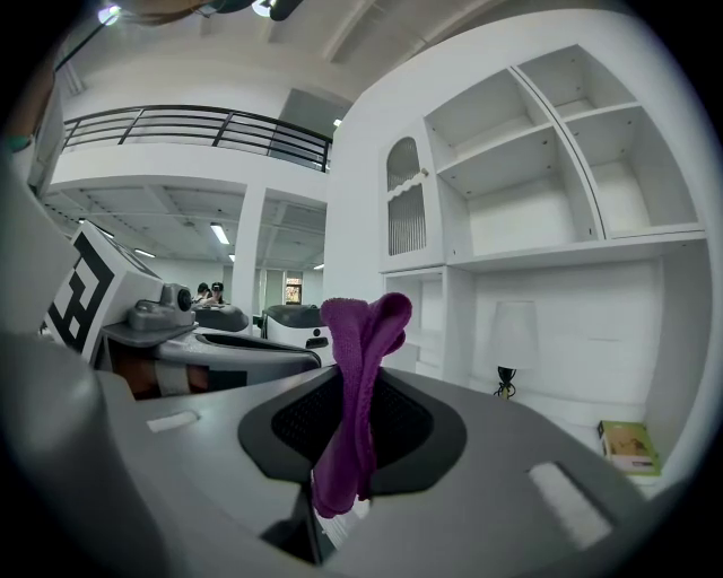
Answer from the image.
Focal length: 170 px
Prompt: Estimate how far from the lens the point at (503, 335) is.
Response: About 36.4 cm from the camera.

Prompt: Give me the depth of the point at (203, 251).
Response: I'd say 352.3 cm.

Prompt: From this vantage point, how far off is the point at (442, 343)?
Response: About 45.7 cm from the camera.

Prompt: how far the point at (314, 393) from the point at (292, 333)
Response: roughly 104.4 cm

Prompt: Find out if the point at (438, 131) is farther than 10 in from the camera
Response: Yes

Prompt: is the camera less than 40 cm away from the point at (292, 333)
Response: No

